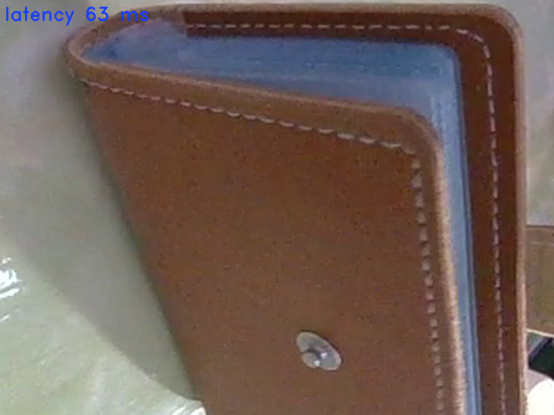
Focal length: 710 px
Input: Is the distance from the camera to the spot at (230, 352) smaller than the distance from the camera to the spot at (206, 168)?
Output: no
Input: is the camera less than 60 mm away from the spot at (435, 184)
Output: no
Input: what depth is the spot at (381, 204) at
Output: 90 mm
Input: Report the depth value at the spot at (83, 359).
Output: 149 mm
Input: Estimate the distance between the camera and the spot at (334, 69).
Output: 98 mm
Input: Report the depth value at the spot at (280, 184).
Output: 102 mm
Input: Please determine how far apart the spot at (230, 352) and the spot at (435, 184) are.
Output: 81 mm
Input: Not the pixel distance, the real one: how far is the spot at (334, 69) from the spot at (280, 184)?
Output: 18 mm
